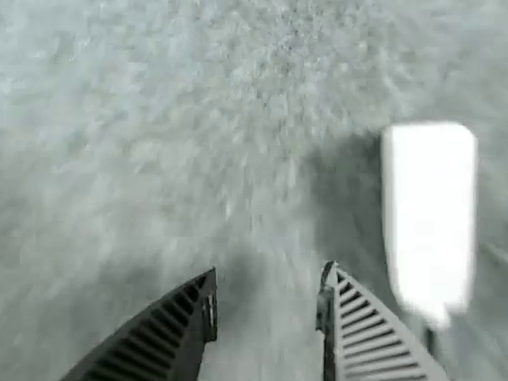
(1) Along its longest axis, how long is the white two-socket plastic outlet block seen at x=429, y=158?
(a) 12 cm (b) 4 cm (c) 7 cm (d) 23 cm
Solution: (c)
(2) Range to the white two-socket plastic outlet block seen at x=429, y=158?
(a) 46 cm (b) 26 cm (c) 15 cm (d) 8 cm
Solution: (c)
